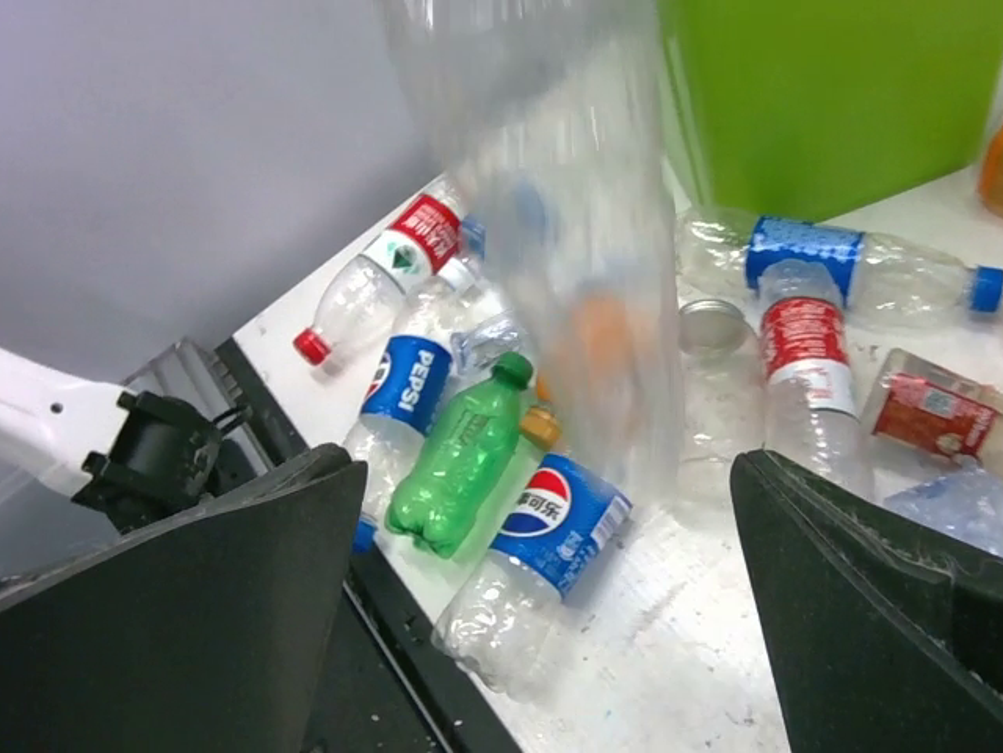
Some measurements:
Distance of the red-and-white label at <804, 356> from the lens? Around 41.1 centimetres.
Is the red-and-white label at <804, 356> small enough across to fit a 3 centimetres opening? No.
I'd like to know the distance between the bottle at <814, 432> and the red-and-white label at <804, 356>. Close to 4.8 centimetres.
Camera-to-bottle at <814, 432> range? The camera is 39.2 centimetres from the bottle at <814, 432>.
